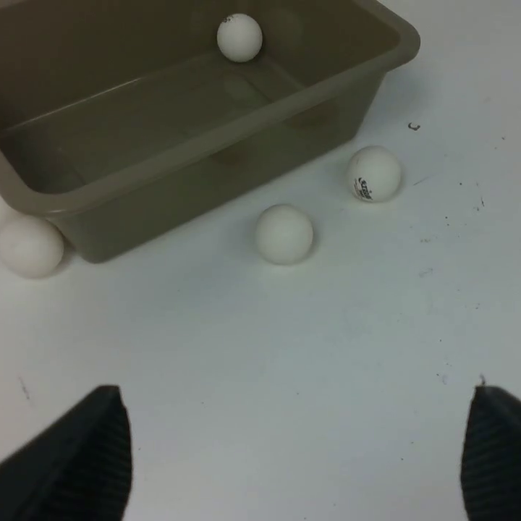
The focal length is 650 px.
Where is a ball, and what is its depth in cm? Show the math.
Position in the image: (283, 225)
Opposite edges: (284, 204), (284, 264)
Apparent size = 264 − 204 = 60 px
Physical size ≈ 4.0 cm
Distance = focal length × physical size / apparent size = 650 × 4.0 / 60 = 43.3 cm
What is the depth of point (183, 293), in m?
0.432
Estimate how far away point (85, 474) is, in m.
0.093
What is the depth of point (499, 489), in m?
0.103
